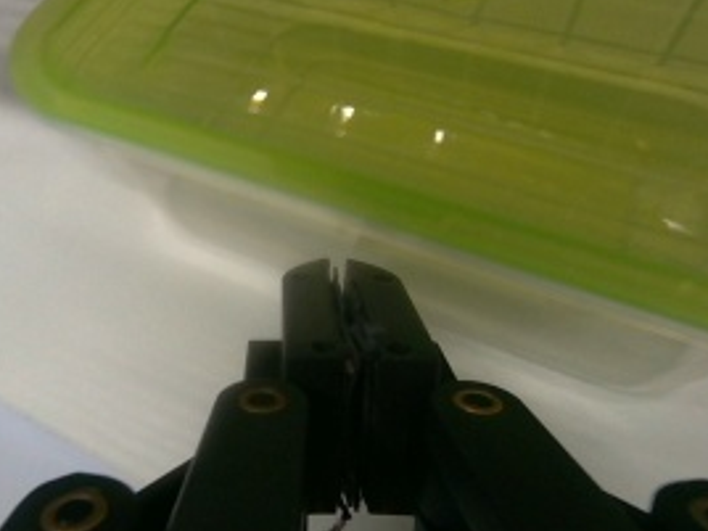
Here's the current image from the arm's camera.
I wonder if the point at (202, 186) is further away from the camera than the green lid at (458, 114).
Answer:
No
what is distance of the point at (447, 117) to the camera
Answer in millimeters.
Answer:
Approx. 172 millimetres
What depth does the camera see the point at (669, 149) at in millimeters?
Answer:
Approx. 161 millimetres
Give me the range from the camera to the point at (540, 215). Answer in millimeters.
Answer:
Approx. 148 millimetres
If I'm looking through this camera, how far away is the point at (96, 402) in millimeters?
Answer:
Approx. 119 millimetres
